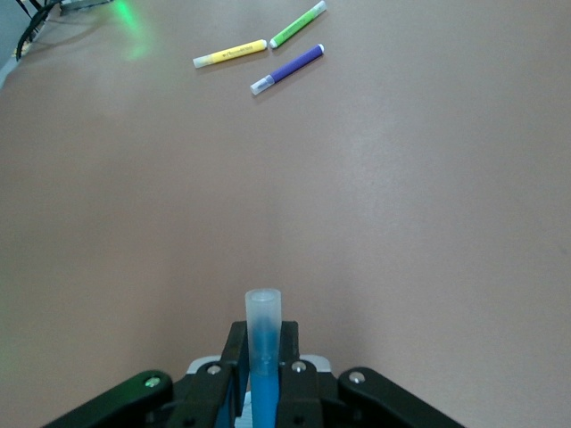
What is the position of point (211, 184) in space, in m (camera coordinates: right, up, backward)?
(-0.099, 0.040, -0.444)

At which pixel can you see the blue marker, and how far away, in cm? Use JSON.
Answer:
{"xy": [263, 358], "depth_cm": 14.5}

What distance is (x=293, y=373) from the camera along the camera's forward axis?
115mm

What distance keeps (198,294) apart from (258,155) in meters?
0.193

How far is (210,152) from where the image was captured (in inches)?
18.82

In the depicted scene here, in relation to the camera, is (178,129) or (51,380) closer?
(51,380)

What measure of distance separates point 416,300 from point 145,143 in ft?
1.444

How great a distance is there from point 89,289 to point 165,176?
17.0 cm

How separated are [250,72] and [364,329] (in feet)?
1.456

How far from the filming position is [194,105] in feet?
1.804

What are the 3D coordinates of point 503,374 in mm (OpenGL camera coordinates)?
(164, -121, -260)

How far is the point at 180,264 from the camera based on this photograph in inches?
15.21

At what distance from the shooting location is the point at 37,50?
0.841 meters

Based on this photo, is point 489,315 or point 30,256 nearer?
point 489,315

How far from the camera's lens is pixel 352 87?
18.98 inches

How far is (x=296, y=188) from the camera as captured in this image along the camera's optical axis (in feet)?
1.332

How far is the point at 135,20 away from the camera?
0.796 metres
